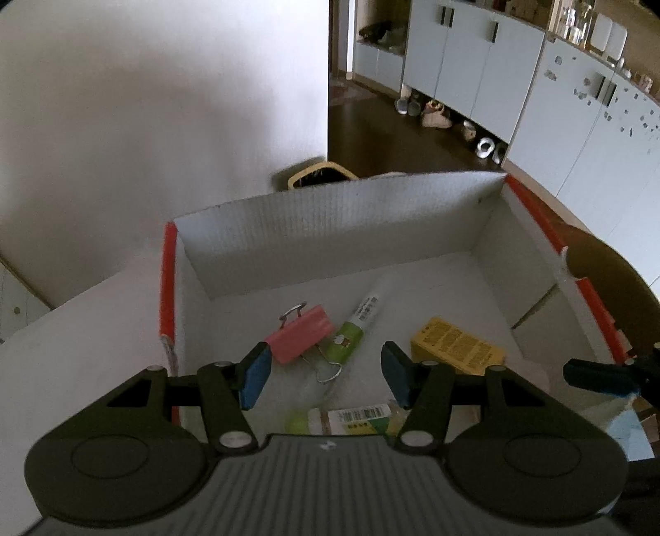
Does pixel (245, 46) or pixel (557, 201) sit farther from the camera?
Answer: Pixel (557, 201) is farther.
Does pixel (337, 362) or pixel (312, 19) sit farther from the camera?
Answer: Pixel (312, 19) is farther.
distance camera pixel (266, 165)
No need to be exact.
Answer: Approximately 104 cm.
